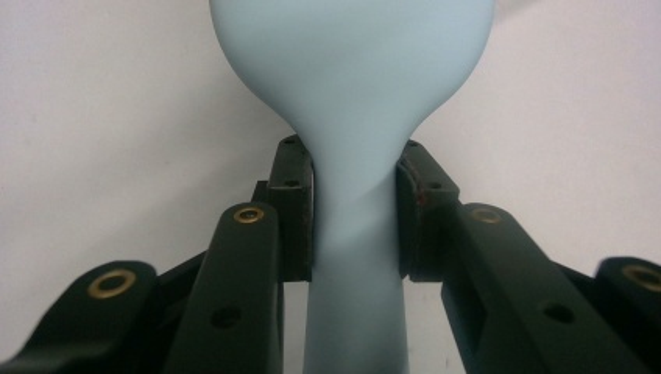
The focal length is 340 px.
Pixel x=150, y=88 is how far from the camera?
Answer:
Roughly 5.9 in.
Pixel x=549, y=100 — depth?
Answer:
It's about 7.1 in away.
So how much further back is pixel x=170, y=35 than pixel x=435, y=256, then?
Answer:
Roughly 3.0 in farther from the camera.
